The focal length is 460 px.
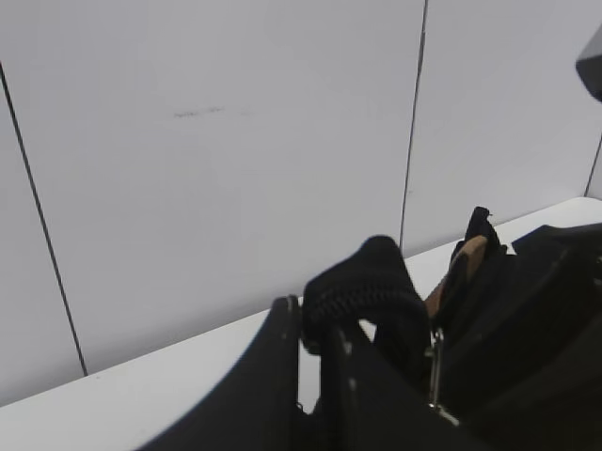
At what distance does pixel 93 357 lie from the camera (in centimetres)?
45.2

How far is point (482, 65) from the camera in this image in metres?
0.576

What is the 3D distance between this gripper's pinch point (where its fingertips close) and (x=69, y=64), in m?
0.320

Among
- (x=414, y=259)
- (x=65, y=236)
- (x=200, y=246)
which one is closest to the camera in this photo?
(x=65, y=236)

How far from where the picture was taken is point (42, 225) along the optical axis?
38.4cm

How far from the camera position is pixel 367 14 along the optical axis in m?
0.466

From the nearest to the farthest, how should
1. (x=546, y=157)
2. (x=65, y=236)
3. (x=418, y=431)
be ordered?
(x=418, y=431)
(x=65, y=236)
(x=546, y=157)

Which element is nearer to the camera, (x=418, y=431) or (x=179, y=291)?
(x=418, y=431)

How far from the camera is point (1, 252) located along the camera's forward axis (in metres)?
0.374

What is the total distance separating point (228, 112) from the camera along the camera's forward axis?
0.428 metres

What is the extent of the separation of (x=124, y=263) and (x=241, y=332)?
138 millimetres

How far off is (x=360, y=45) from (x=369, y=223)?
0.217 m

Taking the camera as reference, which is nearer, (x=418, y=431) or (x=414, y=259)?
(x=418, y=431)

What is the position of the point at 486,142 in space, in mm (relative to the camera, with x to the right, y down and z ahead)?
(256, -93, 641)

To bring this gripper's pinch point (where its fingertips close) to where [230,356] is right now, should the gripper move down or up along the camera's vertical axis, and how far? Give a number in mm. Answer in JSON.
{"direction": "down", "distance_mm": 111}

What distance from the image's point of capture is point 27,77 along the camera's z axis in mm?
338

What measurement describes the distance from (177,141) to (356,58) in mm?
202

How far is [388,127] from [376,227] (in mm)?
132

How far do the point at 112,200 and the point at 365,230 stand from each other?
30.7 centimetres

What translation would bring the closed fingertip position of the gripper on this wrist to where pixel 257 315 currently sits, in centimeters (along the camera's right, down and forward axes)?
(-5.1, 8.5, 39.1)

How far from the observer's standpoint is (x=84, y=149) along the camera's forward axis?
0.377 meters

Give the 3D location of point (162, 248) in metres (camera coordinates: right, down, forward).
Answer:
(-0.134, 0.037, 0.448)

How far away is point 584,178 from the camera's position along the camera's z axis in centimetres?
82.1

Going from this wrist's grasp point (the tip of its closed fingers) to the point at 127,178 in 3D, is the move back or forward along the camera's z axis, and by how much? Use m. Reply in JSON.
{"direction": "forward", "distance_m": 0.284}

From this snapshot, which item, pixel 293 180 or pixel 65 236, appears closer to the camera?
pixel 65 236

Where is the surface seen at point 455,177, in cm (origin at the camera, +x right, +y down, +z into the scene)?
(21.2, -4.5, 63.6)

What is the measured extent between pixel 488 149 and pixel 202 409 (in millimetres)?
651
